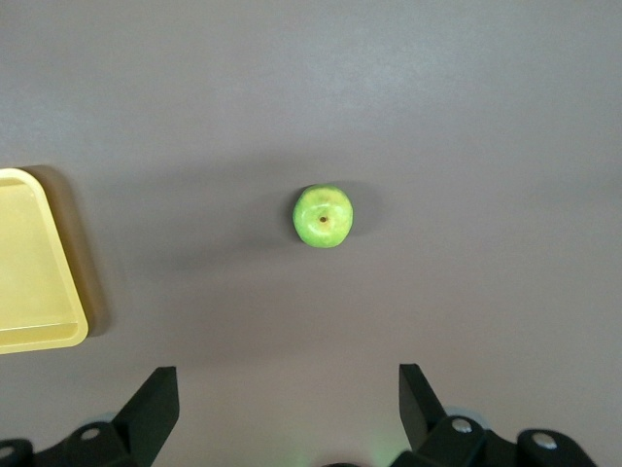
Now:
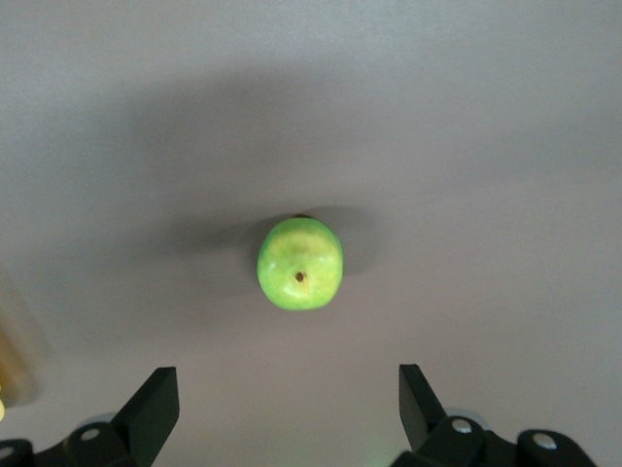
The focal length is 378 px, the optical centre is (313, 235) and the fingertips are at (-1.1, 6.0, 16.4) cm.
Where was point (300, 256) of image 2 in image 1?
[324, 203]
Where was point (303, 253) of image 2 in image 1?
[327, 201]
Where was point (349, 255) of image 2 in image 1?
[357, 218]
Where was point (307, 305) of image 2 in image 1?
[327, 240]
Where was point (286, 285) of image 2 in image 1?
[313, 225]
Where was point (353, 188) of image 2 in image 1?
[362, 167]
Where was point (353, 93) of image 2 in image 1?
[364, 103]
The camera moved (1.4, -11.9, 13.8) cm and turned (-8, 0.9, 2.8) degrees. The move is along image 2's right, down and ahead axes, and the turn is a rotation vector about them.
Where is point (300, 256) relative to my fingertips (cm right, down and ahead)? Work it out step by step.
Match in image 1: (324, 203)
Lens distortion: small
Corrected for the turn = (324, 203) rotated by (8, -0.9, -2.8) degrees = (315, 149)
Disparity in y = 149 - 256 = -107 px
Pixels from centre = 149 - 235 = -86 px
Depth = (focal length · move down - pixels from centre · move ahead) / disparity = (378 · (-11.9) - (-86) · 13.8) / (-107) = (-4498.2 - (-1186.8)) / (-107) = -3311.4 / (-107) = 30.9 cm
Right of the camera = (x - centre x) · depth / focal length = (300 - 313) · 30.9 / 378 = -1.1 cm
Down from the camera = (y - centre y) · depth / focal length = (256 - 235) · 30.9 / 378 = 1.7 cm
From the fingertips = (right, down, depth) - fingertips = (-1.1, 1.7, 30.9) - (-1.1, 6.0, 16.4) = (0.0, -4.3, 14.5) cm
Would closing now pinch that exact spot? no
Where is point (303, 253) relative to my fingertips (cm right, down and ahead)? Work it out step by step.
Match in image 1: (327, 201)
Lens distortion: small
Corrected for the turn = (327, 201) rotated by (8, -0.9, -2.8) degrees = (318, 146)
Disparity in y = 146 - 253 = -107 px
Pixels from centre = 146 - 235 = -89 px
Depth = (focal length · move down - pixels from centre · move ahead) / disparity = (378 · (-11.9) - (-89) · 13.8) / (-107) = (-4498.2 - (-1228.2)) / (-107) = -3270 / (-107) = 30.6 cm
Right of the camera = (x - centre x) · depth / focal length = (303 - 313) · 30.6 / 378 = -0.8 cm
Down from the camera = (y - centre y) · depth / focal length = (253 - 235) · 30.6 / 378 = 1.5 cm
From the fingertips = (right, down, depth) - fingertips = (-0.8, 1.5, 30.6) - (-1.1, 6.0, 16.4) = (0.3, -4.5, 14.2) cm
Would closing now pinch that exact spot? no
